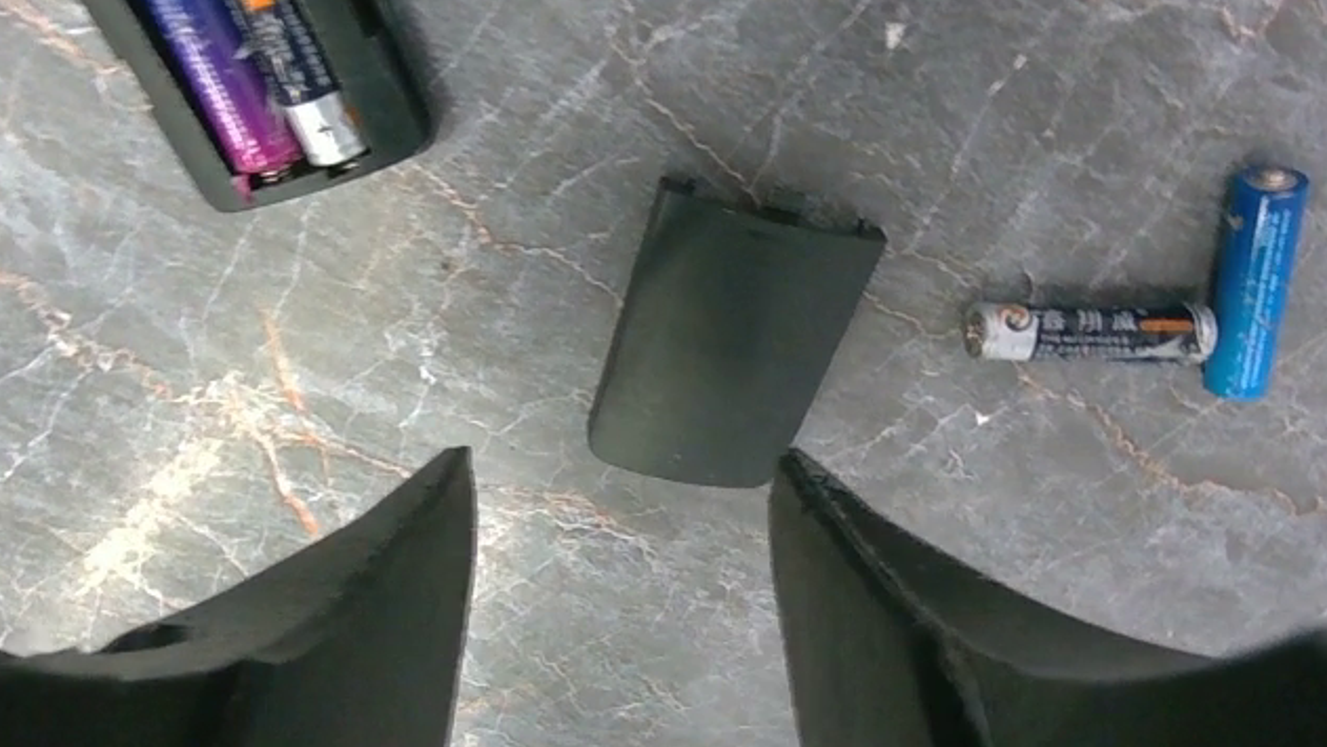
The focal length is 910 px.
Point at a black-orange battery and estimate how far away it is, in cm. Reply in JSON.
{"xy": [1018, 333], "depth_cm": 15.4}
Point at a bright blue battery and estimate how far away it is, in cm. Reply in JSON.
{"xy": [1271, 190], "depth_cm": 14.2}
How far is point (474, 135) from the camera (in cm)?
14.0
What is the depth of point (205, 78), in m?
0.12
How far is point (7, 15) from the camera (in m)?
0.13
